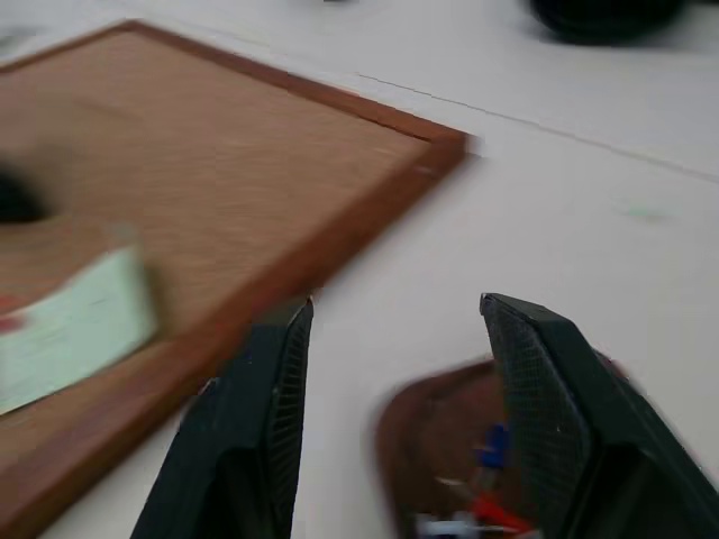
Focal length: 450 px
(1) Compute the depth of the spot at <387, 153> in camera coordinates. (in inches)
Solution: 9.4in
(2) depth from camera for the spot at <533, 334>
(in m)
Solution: 0.075m
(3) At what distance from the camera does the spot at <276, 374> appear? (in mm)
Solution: 68mm
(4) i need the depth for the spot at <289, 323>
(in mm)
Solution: 80mm
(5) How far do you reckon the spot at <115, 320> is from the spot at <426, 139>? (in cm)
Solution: 17.8cm
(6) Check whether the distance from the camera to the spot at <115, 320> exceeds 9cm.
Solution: yes
